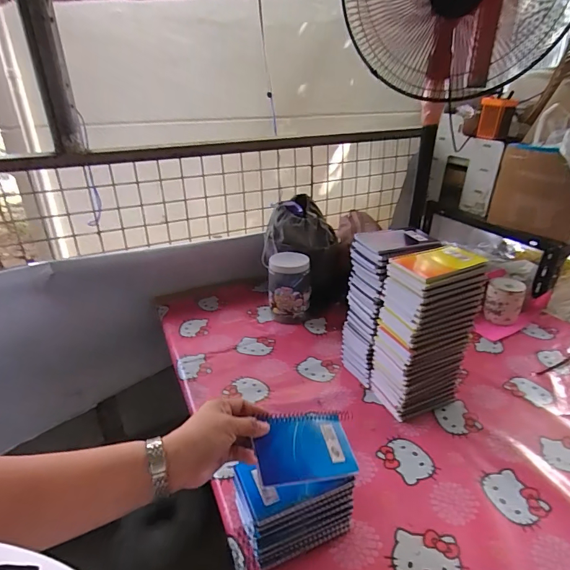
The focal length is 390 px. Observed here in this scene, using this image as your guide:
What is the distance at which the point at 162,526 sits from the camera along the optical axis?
1126mm

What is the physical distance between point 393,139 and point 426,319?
33.90 inches

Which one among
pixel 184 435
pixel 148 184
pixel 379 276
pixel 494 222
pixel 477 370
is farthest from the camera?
pixel 494 222

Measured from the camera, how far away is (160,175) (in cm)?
97.9

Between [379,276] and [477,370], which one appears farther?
[477,370]

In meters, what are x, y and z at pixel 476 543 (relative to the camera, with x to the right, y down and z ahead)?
(0.247, 0.333, 0.505)

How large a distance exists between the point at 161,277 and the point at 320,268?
0.423m

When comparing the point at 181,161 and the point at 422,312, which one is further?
the point at 181,161

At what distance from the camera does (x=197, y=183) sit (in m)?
1.026

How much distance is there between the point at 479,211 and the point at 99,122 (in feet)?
6.473

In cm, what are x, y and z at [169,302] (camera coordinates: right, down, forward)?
(-31.1, 4.6, 106.3)

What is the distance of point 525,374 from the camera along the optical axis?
792 mm

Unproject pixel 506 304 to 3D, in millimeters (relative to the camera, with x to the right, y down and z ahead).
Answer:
(522, 46, 921)

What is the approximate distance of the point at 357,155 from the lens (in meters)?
1.255

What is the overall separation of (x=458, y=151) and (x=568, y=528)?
3.221 feet

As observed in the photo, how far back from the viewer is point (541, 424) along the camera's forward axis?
2.224 feet

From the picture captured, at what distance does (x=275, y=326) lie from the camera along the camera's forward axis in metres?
0.964

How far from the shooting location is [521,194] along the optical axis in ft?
3.406

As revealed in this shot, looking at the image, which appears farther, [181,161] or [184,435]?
[181,161]

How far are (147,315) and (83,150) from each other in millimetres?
429

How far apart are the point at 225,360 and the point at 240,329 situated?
4.54 inches

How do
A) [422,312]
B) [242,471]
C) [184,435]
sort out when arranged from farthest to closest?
1. [422,312]
2. [242,471]
3. [184,435]

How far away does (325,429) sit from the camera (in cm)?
51.5
